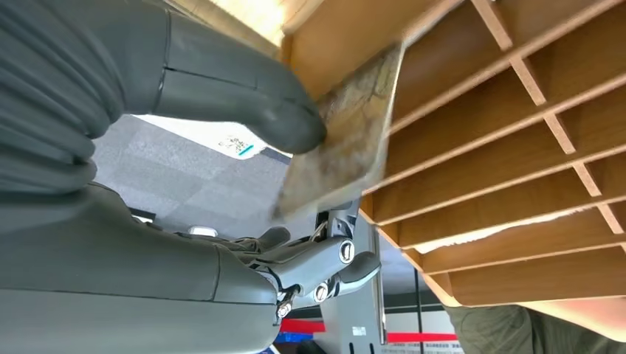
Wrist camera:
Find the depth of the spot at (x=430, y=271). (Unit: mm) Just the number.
225
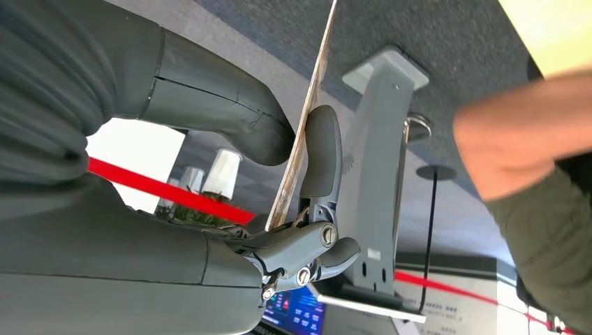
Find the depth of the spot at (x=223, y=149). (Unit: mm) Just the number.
1580
